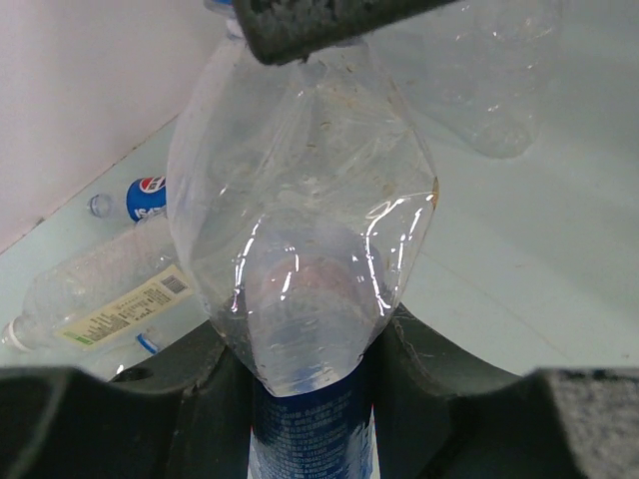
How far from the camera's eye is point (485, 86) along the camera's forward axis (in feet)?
1.452

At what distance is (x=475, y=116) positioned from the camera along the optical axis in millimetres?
485

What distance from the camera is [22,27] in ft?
1.689

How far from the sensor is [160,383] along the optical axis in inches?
2.71

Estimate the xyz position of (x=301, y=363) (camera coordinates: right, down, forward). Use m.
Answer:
(-0.004, 0.026, 0.088)

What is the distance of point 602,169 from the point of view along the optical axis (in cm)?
40.3

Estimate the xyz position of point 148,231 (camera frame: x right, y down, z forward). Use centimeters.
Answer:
(-18.2, -0.9, 45.8)

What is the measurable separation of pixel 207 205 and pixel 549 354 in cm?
33.7

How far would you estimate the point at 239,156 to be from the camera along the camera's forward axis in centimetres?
7.9

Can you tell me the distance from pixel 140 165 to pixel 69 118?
109 millimetres

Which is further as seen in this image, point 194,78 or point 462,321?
point 194,78

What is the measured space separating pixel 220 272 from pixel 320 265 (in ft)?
0.063

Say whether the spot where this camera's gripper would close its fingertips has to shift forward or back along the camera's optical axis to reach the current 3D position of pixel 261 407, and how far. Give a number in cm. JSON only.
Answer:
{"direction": "back", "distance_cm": 4.9}

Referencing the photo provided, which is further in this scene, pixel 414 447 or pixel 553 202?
pixel 553 202

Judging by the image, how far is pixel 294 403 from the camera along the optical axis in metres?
0.093

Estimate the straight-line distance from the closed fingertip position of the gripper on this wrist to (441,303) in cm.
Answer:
25.9

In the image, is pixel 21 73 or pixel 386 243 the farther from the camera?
pixel 21 73

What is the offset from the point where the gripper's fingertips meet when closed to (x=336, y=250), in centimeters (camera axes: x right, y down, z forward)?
(0.4, -1.6, -6.4)

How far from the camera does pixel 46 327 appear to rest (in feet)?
1.404

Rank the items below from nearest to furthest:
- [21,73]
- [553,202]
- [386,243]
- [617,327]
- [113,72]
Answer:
[386,243]
[617,327]
[553,202]
[21,73]
[113,72]

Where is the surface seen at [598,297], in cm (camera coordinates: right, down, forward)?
(22.7, 4.8, 34.3)

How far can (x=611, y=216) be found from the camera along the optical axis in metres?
0.377

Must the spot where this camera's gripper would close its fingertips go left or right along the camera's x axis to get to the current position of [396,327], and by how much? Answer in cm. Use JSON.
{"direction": "right", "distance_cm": 1.9}

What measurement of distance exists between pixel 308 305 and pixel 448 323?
1.024 ft

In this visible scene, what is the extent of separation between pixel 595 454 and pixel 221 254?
0.065 m

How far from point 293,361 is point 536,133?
1.480ft

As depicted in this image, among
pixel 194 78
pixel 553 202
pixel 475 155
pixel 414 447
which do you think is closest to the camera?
pixel 414 447
